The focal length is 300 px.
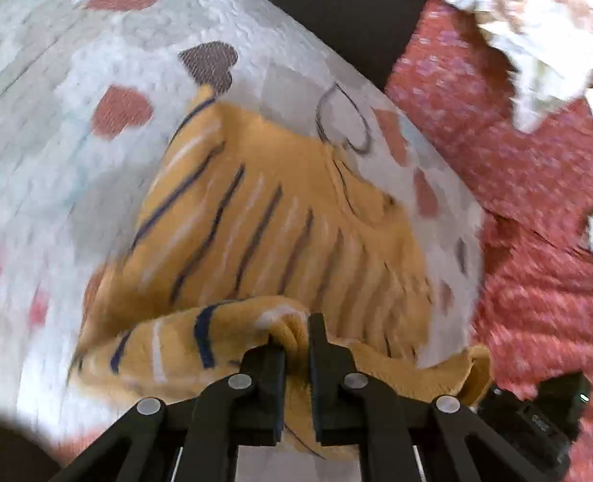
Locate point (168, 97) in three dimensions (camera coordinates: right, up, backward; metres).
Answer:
(-0.128, 0.144, -0.252)

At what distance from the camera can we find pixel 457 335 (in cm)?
51.9

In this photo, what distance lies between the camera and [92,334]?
0.518 feet

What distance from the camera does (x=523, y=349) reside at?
49.1 centimetres

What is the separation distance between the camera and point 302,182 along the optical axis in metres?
0.302

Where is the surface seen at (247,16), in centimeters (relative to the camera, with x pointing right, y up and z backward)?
(-6.8, 31.3, -32.1)

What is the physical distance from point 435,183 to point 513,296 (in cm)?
36.0

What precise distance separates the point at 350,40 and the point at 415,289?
0.420 m

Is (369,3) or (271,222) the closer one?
(271,222)

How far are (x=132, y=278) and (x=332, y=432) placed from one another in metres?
0.173

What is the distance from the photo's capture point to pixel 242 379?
0.078m

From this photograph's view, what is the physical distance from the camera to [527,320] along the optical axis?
0.523m

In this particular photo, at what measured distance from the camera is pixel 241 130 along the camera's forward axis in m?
0.267

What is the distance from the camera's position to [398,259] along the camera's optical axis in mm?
383

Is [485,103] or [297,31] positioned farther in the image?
[485,103]

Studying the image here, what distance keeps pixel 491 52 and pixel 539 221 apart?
455mm

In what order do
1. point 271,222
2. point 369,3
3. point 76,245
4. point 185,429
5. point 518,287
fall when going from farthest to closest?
point 518,287
point 369,3
point 271,222
point 76,245
point 185,429

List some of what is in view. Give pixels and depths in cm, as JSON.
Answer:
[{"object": "red patterned rug", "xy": [540, 209], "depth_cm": 54.5}, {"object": "small mustard-yellow knit sweater", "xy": [280, 229], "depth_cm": 27.6}]
